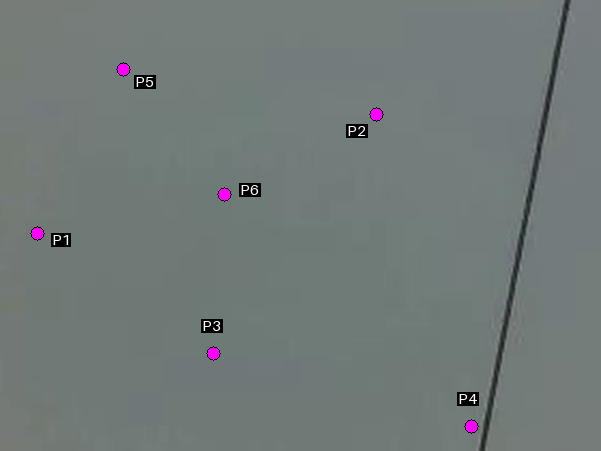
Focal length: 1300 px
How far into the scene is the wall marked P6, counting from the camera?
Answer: 54.0 centimetres.
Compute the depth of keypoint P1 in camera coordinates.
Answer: 56.4 centimetres.
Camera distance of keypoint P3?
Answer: 53.9 centimetres.
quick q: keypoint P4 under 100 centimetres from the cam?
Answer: Yes.
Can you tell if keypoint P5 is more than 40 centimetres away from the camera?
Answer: Yes.
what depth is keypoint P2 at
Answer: 52.3 centimetres.
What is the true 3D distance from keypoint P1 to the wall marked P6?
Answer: 8.7 centimetres.
